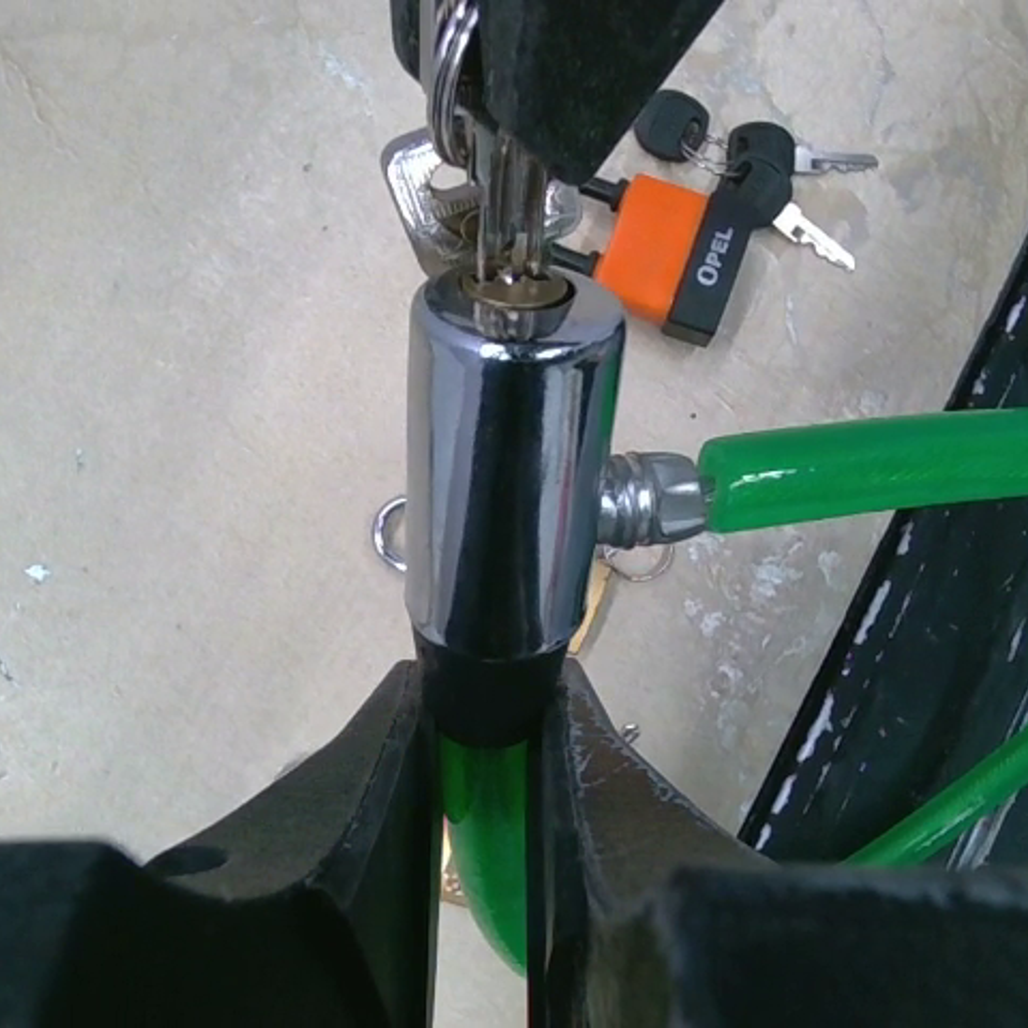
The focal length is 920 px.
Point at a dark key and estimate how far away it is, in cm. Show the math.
Position in the image: (671, 127)
Edge pixels: (653, 156), (692, 97)
Span in the image = sqrt((692 - 653)^2 + (156 - 97)^2) = 71 px
True span ≈ 2.4 cm
Distance = focal length * true span / span in the image = 920 * 2.4 / 71 = 31.1 cm
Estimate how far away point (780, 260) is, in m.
0.31
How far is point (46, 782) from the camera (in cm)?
27.3
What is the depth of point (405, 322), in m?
0.30
